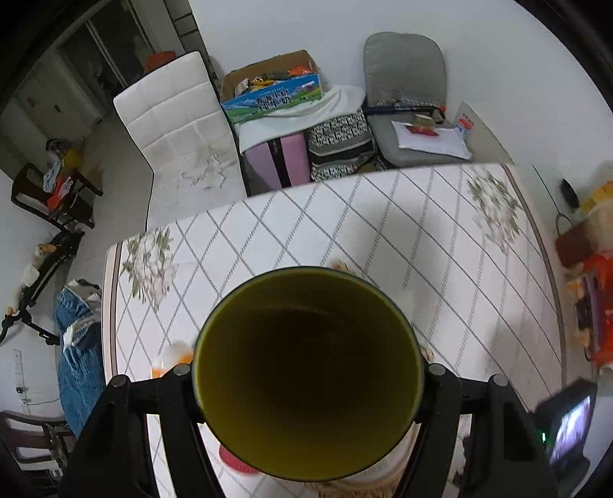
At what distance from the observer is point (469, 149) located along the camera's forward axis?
2.353 ft

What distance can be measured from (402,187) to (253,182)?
2.270 ft

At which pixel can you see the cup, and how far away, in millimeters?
(306,372), 121 millimeters

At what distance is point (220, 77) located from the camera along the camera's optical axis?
0.689 metres

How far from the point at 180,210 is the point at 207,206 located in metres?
0.122

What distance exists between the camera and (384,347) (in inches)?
3.52

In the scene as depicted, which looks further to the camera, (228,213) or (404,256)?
(228,213)

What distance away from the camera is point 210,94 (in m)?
0.648

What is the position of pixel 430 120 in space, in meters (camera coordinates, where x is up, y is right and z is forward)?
(0.558, 0.493, 0.724)

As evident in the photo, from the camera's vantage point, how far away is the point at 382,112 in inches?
31.51

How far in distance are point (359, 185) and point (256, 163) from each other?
60.4 centimetres

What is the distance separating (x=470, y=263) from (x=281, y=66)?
0.928 meters

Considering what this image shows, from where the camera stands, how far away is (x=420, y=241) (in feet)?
1.003

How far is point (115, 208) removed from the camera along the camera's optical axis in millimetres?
1387

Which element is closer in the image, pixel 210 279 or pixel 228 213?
pixel 210 279

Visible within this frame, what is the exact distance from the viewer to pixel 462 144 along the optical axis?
0.693m

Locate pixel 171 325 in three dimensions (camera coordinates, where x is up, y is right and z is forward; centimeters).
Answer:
(-10.1, -20.6, 30.1)

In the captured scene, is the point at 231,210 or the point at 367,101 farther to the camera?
the point at 367,101
